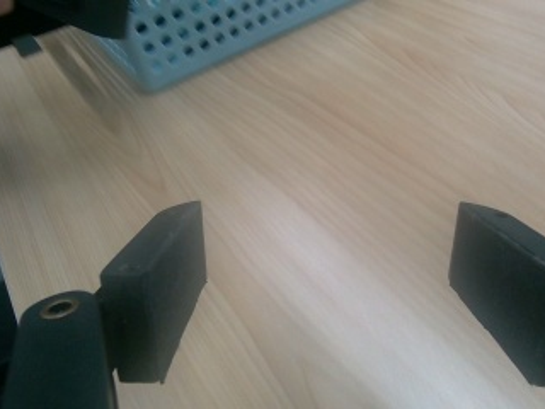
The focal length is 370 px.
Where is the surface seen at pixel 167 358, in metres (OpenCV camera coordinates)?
(-0.021, 0.031, 0.077)

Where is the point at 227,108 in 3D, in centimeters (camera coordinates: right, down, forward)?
(-3.5, -7.5, 29.1)

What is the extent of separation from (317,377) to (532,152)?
0.194m

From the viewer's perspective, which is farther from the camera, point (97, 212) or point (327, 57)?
point (327, 57)

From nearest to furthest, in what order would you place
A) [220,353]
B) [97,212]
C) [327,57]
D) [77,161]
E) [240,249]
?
1. [220,353]
2. [240,249]
3. [97,212]
4. [77,161]
5. [327,57]

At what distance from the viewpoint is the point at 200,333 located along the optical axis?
0.179 metres

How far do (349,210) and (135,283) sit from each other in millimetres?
163

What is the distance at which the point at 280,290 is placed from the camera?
18.8cm

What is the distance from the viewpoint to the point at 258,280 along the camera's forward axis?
0.634 feet

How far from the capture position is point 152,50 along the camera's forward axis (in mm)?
288

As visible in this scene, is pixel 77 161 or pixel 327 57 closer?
pixel 77 161

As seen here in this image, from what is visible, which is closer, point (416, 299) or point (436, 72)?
point (416, 299)

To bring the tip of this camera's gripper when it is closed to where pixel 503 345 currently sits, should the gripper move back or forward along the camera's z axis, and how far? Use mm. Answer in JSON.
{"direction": "back", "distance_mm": 35}

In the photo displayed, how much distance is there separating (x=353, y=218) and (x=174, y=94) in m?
0.190

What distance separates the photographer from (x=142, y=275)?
0.067 metres

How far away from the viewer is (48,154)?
0.919 feet

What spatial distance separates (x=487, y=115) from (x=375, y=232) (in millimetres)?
134

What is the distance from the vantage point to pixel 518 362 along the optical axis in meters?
0.072

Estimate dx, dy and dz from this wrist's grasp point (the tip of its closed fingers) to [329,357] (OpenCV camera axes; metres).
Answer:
(0.010, 0.062, 0.053)

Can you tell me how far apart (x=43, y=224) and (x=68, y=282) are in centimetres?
5.2

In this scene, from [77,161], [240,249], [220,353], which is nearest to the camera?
[220,353]

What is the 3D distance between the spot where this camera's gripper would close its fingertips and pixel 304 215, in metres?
0.105

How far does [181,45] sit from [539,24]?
0.318 meters

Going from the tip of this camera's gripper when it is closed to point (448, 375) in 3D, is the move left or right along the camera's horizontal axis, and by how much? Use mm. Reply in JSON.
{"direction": "right", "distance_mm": 59}

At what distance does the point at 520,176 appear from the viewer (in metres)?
0.215

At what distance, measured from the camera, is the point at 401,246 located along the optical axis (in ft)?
0.640

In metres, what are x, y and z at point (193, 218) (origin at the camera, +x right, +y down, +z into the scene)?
(-0.020, 0.004, 0.094)
